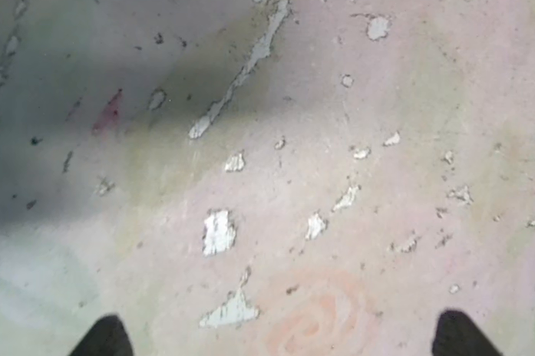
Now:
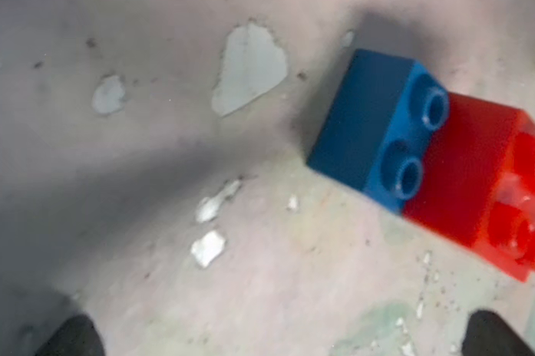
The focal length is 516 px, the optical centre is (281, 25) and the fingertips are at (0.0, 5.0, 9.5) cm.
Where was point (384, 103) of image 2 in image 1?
out of view
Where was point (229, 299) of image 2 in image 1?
[477, 36]
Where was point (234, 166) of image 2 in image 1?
out of view
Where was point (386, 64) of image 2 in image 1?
out of view
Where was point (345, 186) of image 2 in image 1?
out of view
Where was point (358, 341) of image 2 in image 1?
out of view
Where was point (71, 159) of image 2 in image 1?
out of view
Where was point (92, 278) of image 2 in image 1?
out of view
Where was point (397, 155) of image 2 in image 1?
out of view
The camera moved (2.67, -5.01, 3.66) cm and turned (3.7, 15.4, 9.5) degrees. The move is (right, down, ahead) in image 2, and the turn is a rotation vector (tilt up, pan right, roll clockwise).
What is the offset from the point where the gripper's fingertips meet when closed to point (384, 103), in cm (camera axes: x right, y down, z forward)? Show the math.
In image 1: out of view, so can't triangulate
Depth: about 12.0 cm
Right of the camera = (x - centre x) * depth / focal length = (384 - 281) * 12.0 / 516 = 2.4 cm
Down from the camera = (y - centre y) * depth / focal length = (103 - 25) * 12.0 / 516 = 1.8 cm
Offset = (right, down, depth) - fingertips = (2.4, 1.8, 12.0) - (0.0, 5.0, 9.5) = (2.4, -3.2, 2.5) cm
Is that point where the fingertips would close? no
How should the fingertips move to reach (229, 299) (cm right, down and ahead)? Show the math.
In image 1: (477, 36)
Lens distortion: small
Corrected for the turn = (477, 36) rotated by (-3.7, -15.4, -9.5) degrees = (332, 48)
Shift in y = 48 - 299 = -251 px
Pixels from centre = 48 - 25 = 23 px
Depth = (focal length * move down - pixels from centre * move ahead) / shift = (516 * (-5.01) - 23 * 3.66) / (-251) = (-2585.16 - 84.18) / (-251) = -2669.34 / (-251) = 10.6 cm
Right of the camera: about -1.0 cm
Down from the camera: about 5.2 cm
Offset = (right, down, depth) - fingertips = (-1.0, 5.2, 10.6) - (0.0, 5.0, 9.5) = (-1.0, 0.2, 1.1) cm
Is that point where the fingertips would close? maybe
